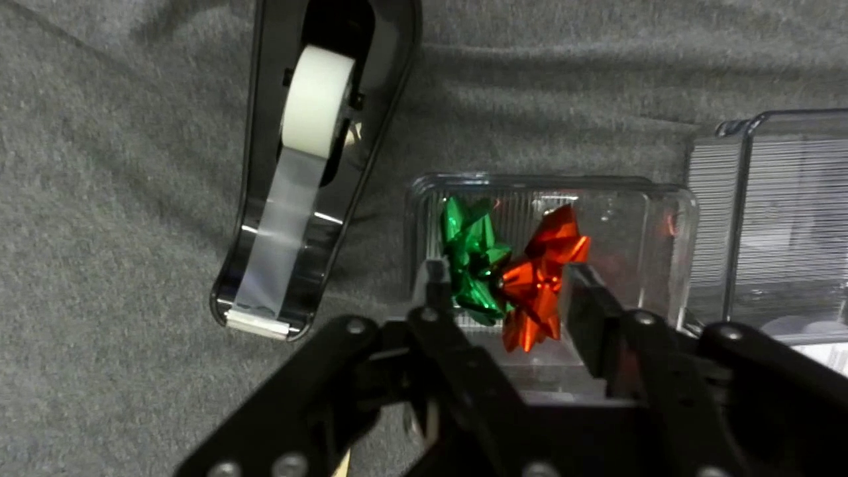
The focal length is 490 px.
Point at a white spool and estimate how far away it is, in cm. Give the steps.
Position in the image: (319, 90)
Opposite edges: (301, 151), (330, 51)
Size in the image = √((330 − 301)² + (151 − 51)²) = 104 px
Actual size ≈ 4.1 cm
Distance = focal length × actual size / size in the image = 490 × 4.1 / 104 = 19.3 cm
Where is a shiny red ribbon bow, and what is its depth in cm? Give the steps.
Position in the image: (558, 246)
Opposite edges: (517, 346), (565, 205)
Size in the image = √((565 − 517)² + (346 − 205)²) = 149 px
Actual size ≈ 6.3 cm
Distance = focal length × actual size / size in the image = 490 × 6.3 / 149 = 20.7 cm
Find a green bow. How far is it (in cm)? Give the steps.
Position in the image: (478, 254)
Opposite edges: (476, 201), (476, 320)
Size in the image = 320 − 201 = 119 px
Actual size ≈ 4.9 cm
Distance = focal length × actual size / size in the image = 490 × 4.9 / 119 = 20.2 cm
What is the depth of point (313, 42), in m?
0.195
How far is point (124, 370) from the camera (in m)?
0.276
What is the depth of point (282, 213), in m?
0.208
